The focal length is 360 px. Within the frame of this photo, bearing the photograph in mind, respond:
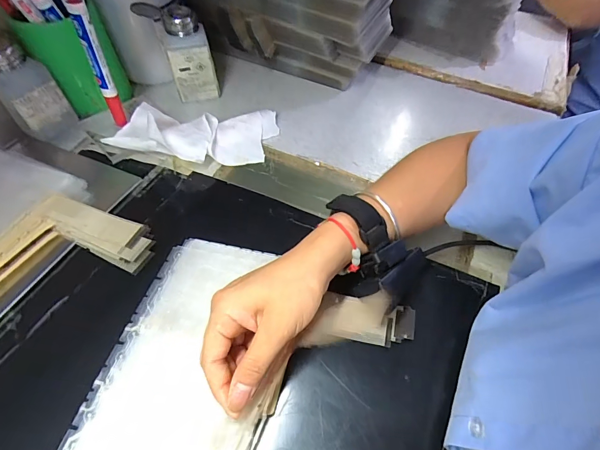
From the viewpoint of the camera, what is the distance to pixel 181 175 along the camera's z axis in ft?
1.423

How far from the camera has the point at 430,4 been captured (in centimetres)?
54.5

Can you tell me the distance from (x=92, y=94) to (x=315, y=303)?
40.0 cm

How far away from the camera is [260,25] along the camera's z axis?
0.480 meters

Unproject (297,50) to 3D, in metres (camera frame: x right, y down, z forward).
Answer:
(-0.001, -0.240, 0.493)

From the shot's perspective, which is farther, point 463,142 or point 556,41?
point 556,41

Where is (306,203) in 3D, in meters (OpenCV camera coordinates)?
(0.008, -0.024, 0.402)

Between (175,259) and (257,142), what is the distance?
0.180m

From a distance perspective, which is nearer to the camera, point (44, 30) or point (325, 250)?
point (325, 250)

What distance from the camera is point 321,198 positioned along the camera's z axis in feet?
1.325

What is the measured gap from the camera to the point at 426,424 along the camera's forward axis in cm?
27.2

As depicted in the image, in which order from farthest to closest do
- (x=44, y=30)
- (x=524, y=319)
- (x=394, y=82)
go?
(x=394, y=82) → (x=44, y=30) → (x=524, y=319)

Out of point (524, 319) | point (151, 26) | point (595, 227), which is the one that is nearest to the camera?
point (595, 227)

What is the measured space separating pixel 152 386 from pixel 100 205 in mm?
214

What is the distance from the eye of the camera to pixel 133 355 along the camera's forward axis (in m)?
0.302

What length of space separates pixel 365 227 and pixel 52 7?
0.393 metres

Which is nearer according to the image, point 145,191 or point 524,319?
point 524,319

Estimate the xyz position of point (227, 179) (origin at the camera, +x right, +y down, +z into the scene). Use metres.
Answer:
(-0.082, -0.054, 0.427)

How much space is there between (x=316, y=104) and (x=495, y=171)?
29.1cm

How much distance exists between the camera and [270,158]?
1.482ft

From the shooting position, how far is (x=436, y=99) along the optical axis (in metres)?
0.521

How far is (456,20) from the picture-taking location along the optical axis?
534mm

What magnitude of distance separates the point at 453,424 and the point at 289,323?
135 mm
